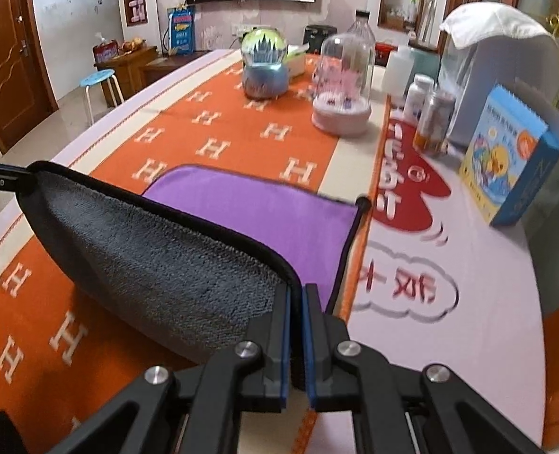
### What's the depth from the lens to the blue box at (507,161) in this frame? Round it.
29 cm

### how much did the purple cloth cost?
can't tell from the photo

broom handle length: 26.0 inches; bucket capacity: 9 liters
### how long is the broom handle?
the broom handle is 26.0 inches long.

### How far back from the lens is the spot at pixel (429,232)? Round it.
34 cm

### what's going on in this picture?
a gripper is over a table with a patterned orange and white cover, where a purple and dark grey cloth is laid out near some jars, containers and a colourful box.

